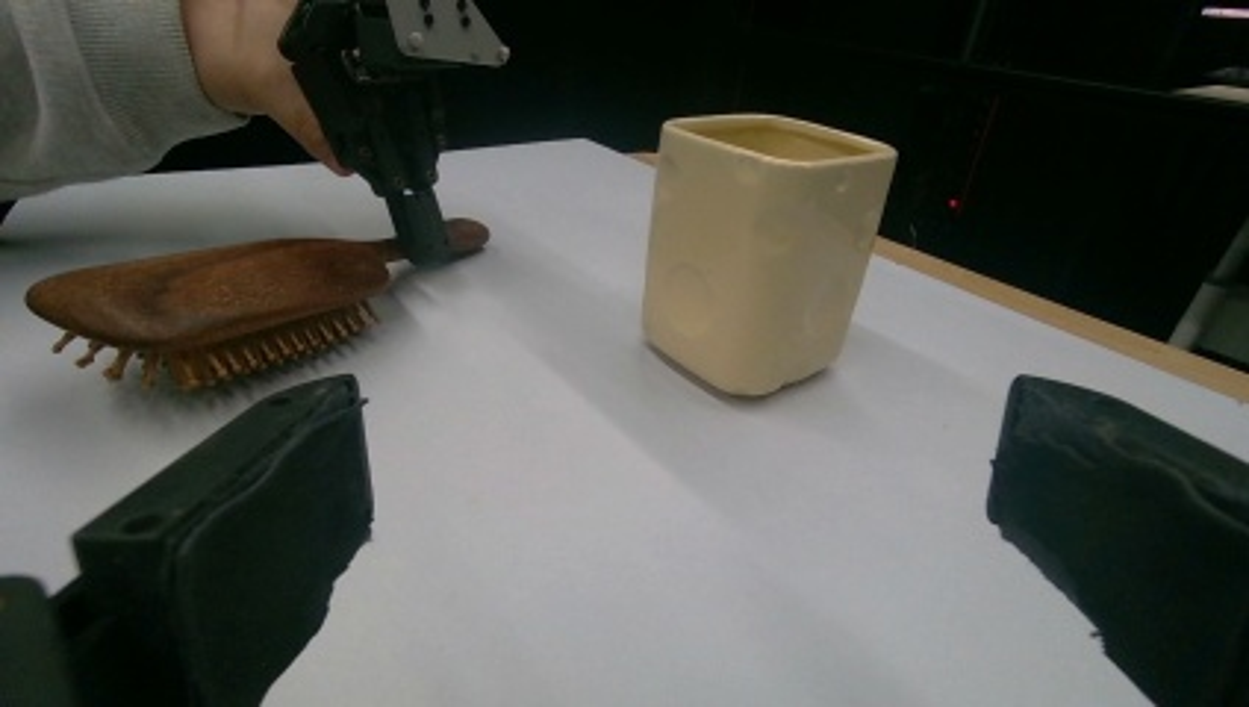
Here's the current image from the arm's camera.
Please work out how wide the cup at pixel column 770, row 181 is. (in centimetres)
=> 9.6 centimetres
